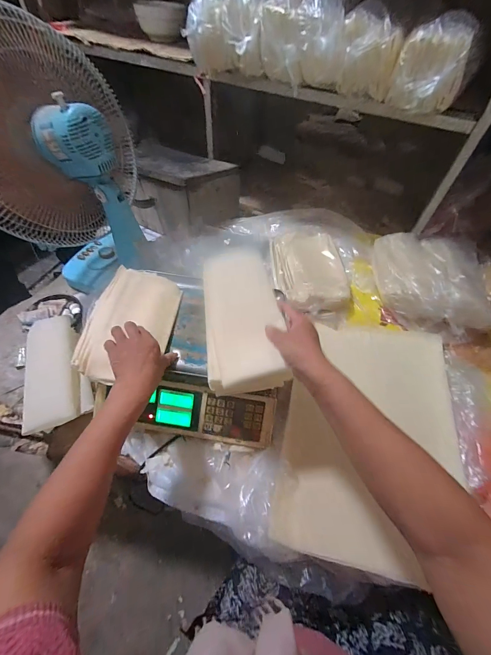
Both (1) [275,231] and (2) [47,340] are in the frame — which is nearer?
(2) [47,340]

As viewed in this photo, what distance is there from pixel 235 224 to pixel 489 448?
868 millimetres

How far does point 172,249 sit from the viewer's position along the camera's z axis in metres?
0.799

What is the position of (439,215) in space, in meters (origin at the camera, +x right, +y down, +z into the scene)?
(0.554, -0.319, 0.783)

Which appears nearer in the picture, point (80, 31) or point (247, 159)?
point (80, 31)

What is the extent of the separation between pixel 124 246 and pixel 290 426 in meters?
0.571

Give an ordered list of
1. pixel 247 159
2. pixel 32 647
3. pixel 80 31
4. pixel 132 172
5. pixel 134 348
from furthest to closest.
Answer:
pixel 247 159, pixel 80 31, pixel 132 172, pixel 134 348, pixel 32 647

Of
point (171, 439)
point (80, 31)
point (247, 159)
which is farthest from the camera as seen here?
point (247, 159)

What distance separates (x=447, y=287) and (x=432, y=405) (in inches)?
10.77

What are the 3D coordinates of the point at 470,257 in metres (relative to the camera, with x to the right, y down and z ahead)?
(0.615, -0.191, 0.749)

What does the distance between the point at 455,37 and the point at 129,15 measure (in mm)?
1151

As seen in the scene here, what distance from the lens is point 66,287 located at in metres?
0.803

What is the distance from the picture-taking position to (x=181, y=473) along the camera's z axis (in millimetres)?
486

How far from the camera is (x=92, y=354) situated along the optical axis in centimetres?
45.7

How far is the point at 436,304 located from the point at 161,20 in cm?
119.7

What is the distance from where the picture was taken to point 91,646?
2.168 ft

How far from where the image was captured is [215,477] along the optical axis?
0.485 metres

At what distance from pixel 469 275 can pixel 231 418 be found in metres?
0.741

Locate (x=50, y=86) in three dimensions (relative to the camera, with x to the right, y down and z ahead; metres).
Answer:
(-0.416, -0.513, 0.584)

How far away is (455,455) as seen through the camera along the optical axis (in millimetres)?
496

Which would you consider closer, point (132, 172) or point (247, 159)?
point (132, 172)

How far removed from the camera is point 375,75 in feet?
2.061

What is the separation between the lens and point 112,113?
67.1 cm
